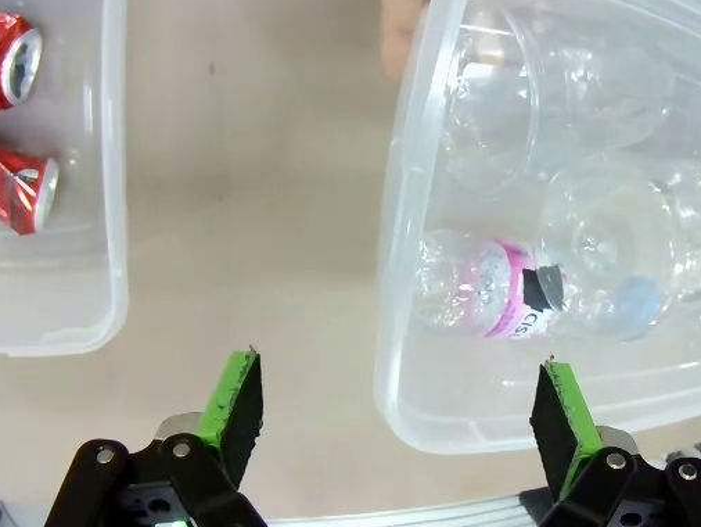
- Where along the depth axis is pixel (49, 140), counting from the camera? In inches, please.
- 12.4 in.
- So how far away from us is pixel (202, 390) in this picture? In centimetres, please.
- 40.8 cm.
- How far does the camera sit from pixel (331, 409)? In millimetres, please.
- 437 mm.
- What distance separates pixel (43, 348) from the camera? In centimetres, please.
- 26.5 cm.
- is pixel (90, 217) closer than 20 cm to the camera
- No.
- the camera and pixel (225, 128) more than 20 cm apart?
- Yes.
